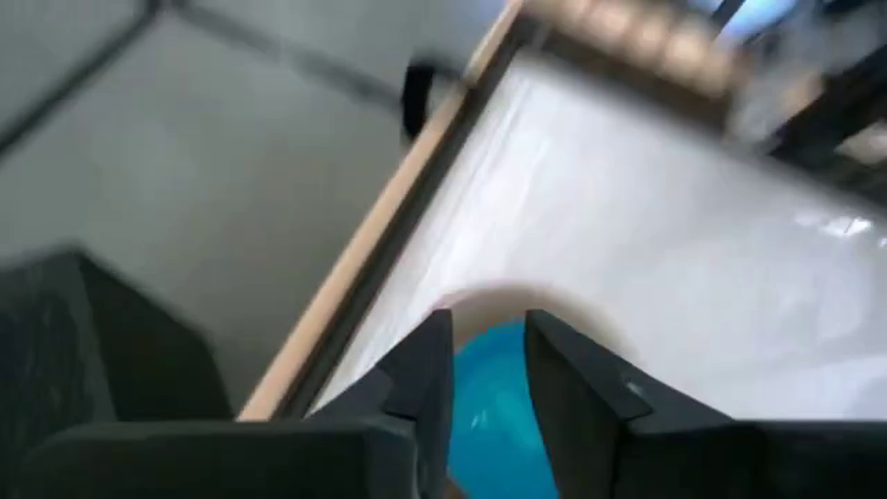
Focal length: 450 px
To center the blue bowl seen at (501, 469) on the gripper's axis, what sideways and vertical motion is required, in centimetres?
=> Right by 2.3 centimetres, down by 16.7 centimetres.
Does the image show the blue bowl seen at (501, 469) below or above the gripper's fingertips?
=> Below.
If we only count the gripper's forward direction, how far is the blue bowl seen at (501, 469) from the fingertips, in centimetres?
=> 12.1 centimetres.
